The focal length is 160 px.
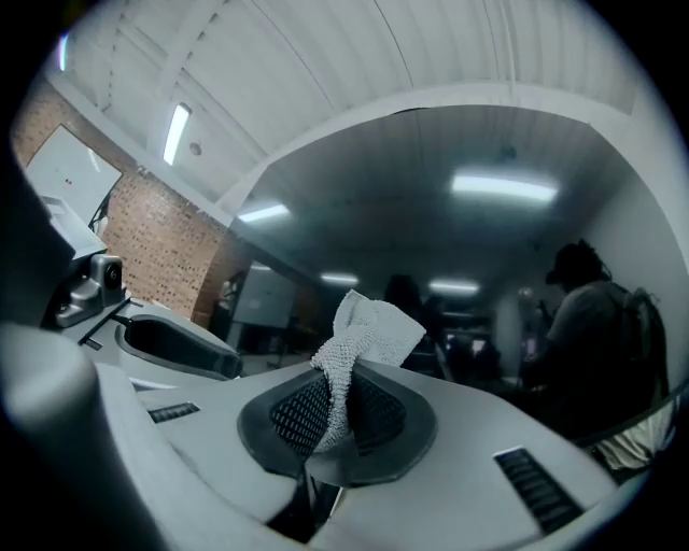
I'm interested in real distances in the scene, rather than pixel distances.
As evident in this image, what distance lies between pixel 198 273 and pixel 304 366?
13.393 ft

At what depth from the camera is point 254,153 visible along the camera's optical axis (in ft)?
6.60

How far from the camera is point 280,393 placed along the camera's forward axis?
0.06m

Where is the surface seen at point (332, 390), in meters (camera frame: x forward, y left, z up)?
(0.087, 0.007, -0.073)

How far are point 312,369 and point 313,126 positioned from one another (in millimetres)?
2457

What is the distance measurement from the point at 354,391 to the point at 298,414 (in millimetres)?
38

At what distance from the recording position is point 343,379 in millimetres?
90

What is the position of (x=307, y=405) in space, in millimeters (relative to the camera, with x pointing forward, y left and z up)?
(71, 20, -71)

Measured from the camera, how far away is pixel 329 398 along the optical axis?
0.09 meters

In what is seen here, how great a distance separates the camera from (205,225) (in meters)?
2.87

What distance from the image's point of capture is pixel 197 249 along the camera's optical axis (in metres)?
2.75

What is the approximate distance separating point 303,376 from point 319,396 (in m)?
0.02

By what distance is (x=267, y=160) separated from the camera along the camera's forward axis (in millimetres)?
2117

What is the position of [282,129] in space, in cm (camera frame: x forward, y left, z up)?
(167.1, 82.1, 190.9)

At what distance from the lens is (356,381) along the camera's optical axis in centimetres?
8.9

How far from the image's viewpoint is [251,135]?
1732 mm
